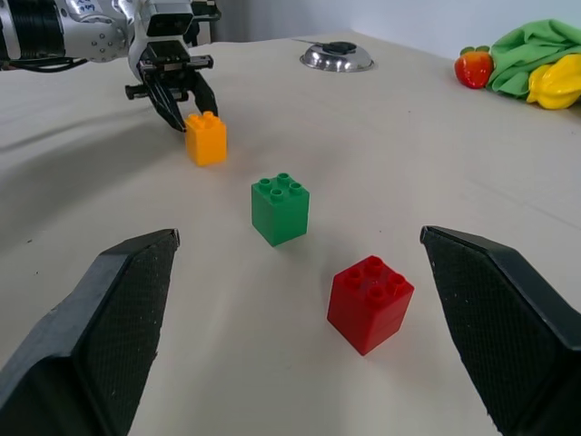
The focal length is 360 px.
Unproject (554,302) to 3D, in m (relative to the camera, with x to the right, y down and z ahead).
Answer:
(0.047, 0.015, 0.063)

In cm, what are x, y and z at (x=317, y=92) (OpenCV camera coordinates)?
(4.7, -18.7, 54.1)

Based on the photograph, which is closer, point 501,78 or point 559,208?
point 559,208

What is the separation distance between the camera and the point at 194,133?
1.087 feet

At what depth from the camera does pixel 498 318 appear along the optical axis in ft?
0.228

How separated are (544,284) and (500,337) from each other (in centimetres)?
1.3

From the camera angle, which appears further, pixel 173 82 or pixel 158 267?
pixel 173 82

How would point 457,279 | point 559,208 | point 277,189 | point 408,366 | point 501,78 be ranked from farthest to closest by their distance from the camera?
point 501,78 > point 559,208 > point 277,189 > point 408,366 > point 457,279

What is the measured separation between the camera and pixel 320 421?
0.171 metres

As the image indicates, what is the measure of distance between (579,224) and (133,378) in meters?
0.361

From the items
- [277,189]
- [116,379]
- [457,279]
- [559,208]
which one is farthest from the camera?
[559,208]

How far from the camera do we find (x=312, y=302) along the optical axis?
0.228 metres

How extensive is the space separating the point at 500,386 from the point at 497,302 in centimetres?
1.6

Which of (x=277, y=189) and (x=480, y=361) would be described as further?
(x=277, y=189)

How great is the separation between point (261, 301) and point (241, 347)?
0.034 metres

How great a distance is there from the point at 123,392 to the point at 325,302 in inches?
6.77

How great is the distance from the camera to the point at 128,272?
0.234 ft

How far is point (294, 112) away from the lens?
1.542 feet

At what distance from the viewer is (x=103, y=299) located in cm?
6.3

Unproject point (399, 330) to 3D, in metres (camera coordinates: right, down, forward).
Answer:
(0.068, 0.069, 0.214)

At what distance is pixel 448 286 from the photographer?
0.090 meters

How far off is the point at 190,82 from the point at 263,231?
0.214 m

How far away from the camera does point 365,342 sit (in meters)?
0.192
